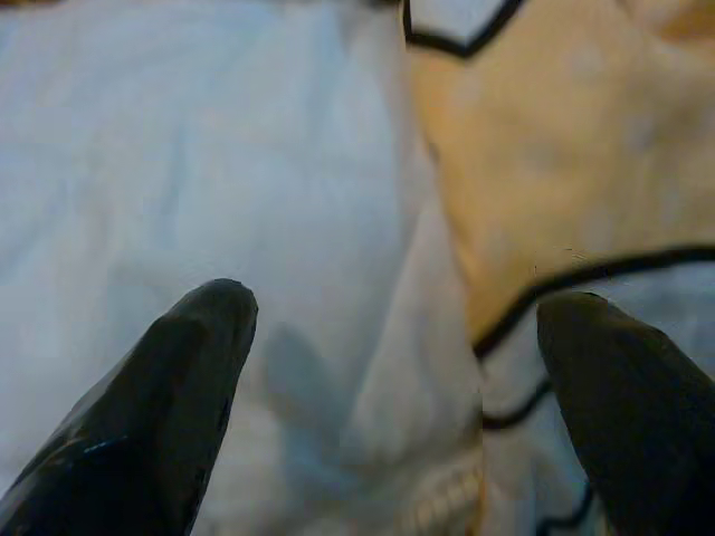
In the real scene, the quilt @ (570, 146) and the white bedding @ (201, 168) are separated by 0.10 m, point to point.
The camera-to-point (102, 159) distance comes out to 0.14 m.
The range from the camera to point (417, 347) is 0.13 m.
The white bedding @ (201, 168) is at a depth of 0.13 m.
